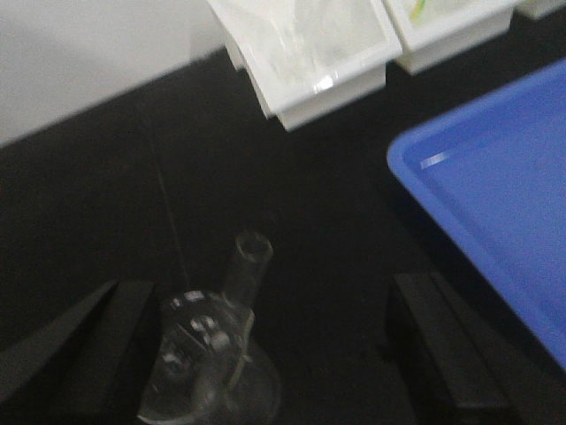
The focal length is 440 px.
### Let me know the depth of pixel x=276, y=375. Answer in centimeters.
33.3cm

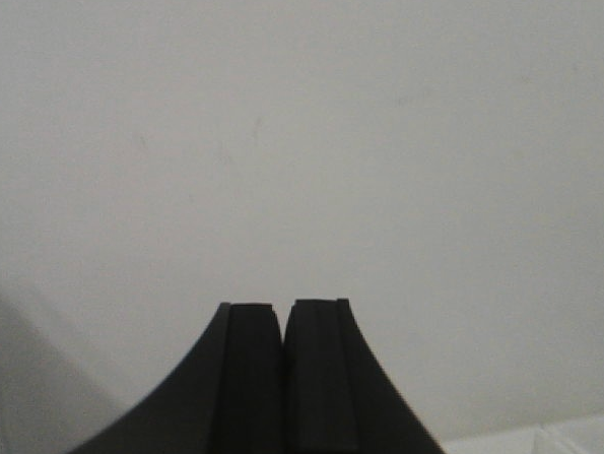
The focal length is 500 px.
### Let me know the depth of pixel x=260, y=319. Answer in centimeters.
10.4cm

